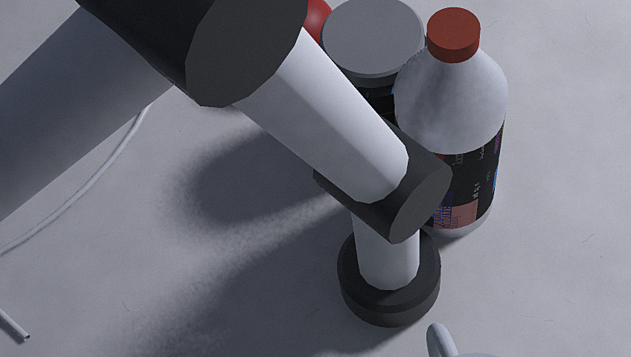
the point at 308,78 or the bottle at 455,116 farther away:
bottle at 455,116
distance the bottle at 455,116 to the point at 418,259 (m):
0.116
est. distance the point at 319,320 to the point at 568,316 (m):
0.171
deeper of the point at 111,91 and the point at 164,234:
point at 164,234
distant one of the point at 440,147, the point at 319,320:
point at 319,320
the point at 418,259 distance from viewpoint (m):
0.625
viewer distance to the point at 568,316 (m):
0.643
